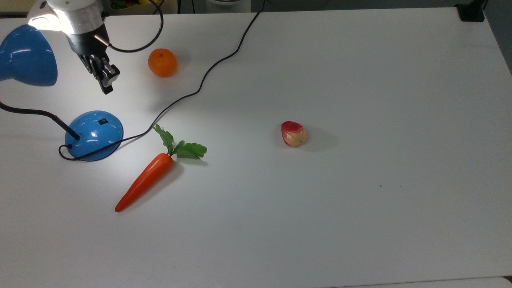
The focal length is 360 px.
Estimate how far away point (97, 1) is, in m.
0.636
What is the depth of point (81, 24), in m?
0.634
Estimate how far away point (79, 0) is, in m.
0.606
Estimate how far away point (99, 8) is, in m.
0.648
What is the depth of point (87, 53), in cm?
69.0
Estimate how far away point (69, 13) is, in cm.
61.4
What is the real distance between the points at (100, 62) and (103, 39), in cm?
4.7
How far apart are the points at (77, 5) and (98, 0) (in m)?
0.042
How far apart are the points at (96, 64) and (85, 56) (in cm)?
3.9
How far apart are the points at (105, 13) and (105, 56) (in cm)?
8.7
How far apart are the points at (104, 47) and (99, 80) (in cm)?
10.1
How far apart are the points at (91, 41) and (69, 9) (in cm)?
7.6
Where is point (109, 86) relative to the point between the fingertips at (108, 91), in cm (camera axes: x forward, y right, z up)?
-2.1, 1.2, 0.7
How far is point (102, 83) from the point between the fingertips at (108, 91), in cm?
4.4
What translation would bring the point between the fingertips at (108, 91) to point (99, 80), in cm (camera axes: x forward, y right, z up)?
-4.2, -0.2, 1.6
